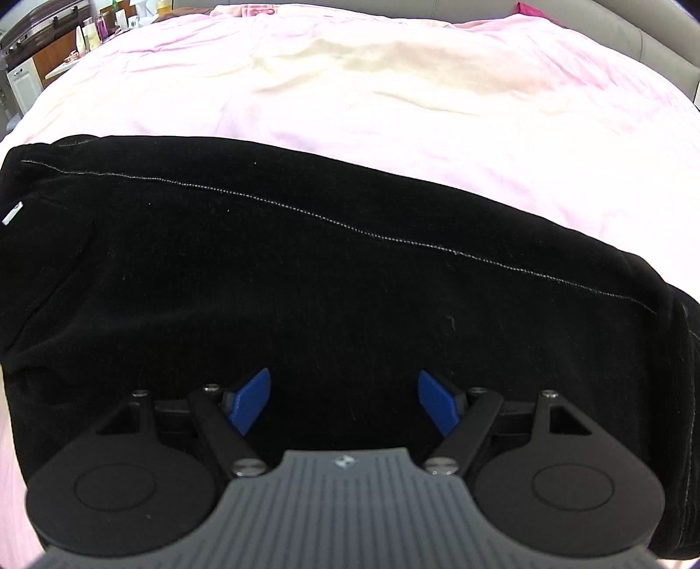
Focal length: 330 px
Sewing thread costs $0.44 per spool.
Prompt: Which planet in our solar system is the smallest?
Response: Mercury is the smallest planet in our solar system.

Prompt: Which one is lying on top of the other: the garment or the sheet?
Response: Garment

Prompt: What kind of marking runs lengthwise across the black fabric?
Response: A thin line of pale stitching runs across it.

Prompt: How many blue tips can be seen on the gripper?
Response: There are two blue tips on the gripper.

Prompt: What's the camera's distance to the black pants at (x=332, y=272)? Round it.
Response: Close to 9 inches.

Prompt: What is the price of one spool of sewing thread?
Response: One spool of sewing thread costs $0.44.

